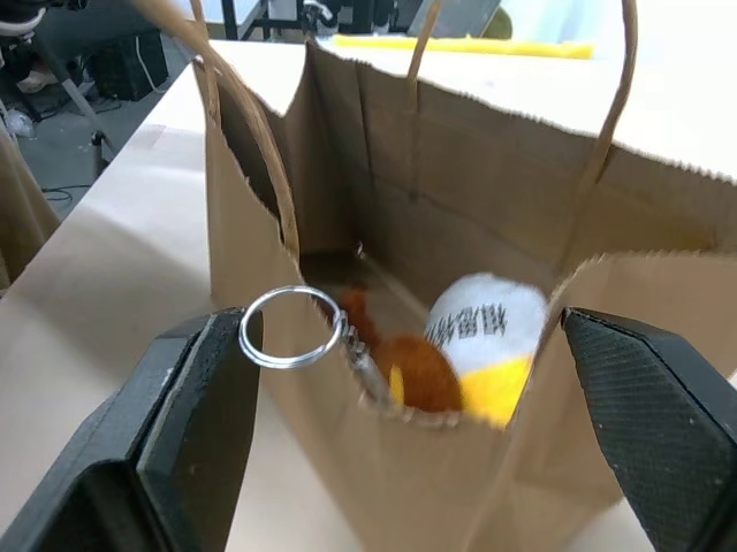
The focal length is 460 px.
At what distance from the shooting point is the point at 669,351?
0.072 metres

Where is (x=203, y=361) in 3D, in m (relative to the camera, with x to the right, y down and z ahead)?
(-0.025, 0.013, 0.071)

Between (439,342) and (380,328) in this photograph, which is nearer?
(439,342)

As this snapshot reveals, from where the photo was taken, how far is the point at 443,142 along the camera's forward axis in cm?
20.5

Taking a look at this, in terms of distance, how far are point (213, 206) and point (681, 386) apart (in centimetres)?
18.7

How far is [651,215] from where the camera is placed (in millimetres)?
144

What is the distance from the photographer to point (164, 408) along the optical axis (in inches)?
2.42

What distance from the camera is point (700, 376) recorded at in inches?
2.63

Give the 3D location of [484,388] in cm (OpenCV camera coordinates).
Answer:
(4.0, 3.7, 15.1)

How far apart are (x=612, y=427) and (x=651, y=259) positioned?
0.129ft

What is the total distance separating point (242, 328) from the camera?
8.7 centimetres

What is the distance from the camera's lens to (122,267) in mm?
285

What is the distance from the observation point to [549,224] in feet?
0.598

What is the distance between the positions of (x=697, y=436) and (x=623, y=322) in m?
0.027

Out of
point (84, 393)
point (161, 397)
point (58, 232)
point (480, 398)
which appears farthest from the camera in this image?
point (58, 232)

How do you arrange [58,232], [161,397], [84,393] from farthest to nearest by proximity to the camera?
[58,232] → [84,393] → [161,397]

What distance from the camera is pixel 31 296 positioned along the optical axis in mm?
260

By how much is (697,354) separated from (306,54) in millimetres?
222

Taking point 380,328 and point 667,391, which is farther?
point 380,328

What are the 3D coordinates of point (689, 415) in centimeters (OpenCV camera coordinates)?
(4.5, 1.9, 6.3)

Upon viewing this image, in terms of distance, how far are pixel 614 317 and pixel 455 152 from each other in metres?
0.132

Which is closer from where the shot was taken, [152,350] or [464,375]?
[152,350]

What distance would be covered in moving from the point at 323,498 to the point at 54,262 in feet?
0.758
